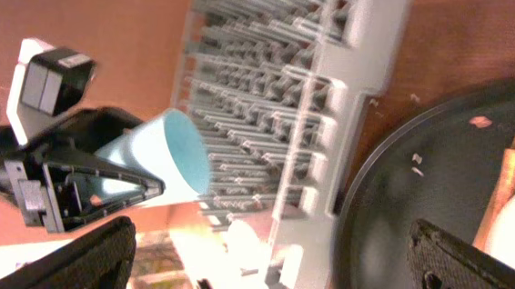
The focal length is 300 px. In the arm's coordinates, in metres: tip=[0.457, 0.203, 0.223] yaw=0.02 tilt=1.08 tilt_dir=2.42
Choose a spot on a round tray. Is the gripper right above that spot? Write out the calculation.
Round tray: pixel (437, 189)
Spot straight below the gripper: (502, 209)
Gap right in the picture ≈ -0.055 m
Gap up in the picture ≈ 0.014 m
Picture right, in the arm's axes = (cos(yaw), sin(yaw)) = (cos(0.02), sin(0.02)) = (1.000, 0.020)
Picture up, in the arm's axes = (-sin(yaw), cos(yaw)) = (-0.020, 1.000)
Move = gap right × picture right + gap up × picture up = -0.055 × (1.000, 0.020) + 0.014 × (-0.020, 1.000) = (-0.055, 0.013) m
Goal = tip + move = (0.457, 0.203) + (-0.055, 0.013) = (0.402, 0.216) m
Length of the move = √((-0.055)² + 0.013²) = 0.057 m
Lined up (within 0.02 m)? 0.057 ≥ 0.02, so no
